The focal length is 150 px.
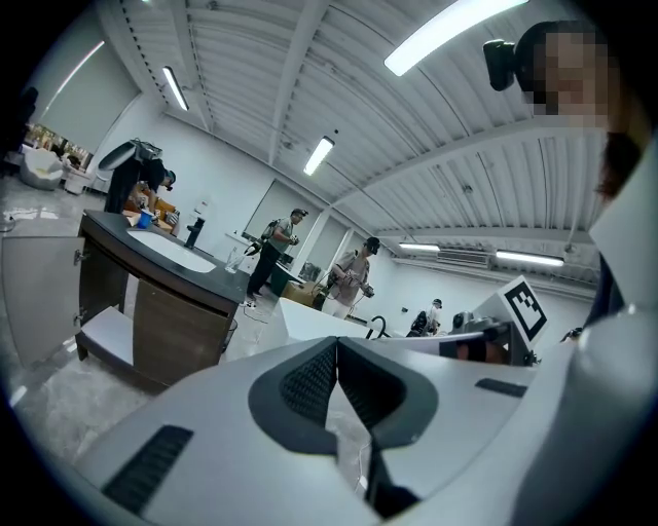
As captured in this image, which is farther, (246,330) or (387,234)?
(387,234)

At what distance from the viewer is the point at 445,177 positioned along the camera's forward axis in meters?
1.739

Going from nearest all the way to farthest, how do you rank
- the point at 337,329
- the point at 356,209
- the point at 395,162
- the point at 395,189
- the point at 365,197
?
the point at 337,329 → the point at 395,162 → the point at 395,189 → the point at 365,197 → the point at 356,209

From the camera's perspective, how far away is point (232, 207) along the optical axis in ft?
10.902

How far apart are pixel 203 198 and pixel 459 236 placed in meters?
5.606

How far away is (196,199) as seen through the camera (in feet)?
9.400

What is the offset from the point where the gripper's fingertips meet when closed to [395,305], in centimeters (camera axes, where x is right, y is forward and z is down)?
(208.2, 467.8, 139.3)

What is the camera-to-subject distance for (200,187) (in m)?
2.861

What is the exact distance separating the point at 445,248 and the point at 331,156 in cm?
337.0

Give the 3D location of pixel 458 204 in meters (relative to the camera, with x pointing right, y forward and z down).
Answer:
(2.071, 2.054, -0.930)

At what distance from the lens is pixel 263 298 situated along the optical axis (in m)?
2.783

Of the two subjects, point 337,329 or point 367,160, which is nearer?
point 337,329

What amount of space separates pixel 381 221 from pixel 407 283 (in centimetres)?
222.2

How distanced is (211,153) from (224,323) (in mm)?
4516

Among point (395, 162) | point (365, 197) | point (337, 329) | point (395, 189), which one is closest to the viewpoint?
point (337, 329)

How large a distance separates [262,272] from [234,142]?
3.308 meters

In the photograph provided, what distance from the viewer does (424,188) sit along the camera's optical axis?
7.189ft

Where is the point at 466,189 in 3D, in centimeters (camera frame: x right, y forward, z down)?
(188.8, 165.9, -101.3)

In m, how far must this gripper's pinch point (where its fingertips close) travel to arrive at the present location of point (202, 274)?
0.643

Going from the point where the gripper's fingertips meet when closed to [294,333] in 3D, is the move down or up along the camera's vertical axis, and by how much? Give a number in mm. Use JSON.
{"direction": "down", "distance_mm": 379}

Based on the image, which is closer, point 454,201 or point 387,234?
point 454,201

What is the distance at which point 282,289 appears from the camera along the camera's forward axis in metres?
3.388

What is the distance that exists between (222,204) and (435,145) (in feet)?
13.986

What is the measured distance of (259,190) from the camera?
11.708 feet

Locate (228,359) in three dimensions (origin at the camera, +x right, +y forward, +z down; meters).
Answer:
(-0.818, 0.989, 0.780)

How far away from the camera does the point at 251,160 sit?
3.306 metres

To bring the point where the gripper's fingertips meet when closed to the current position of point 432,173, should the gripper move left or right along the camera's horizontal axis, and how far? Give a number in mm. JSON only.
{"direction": "right", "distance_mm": 1429}
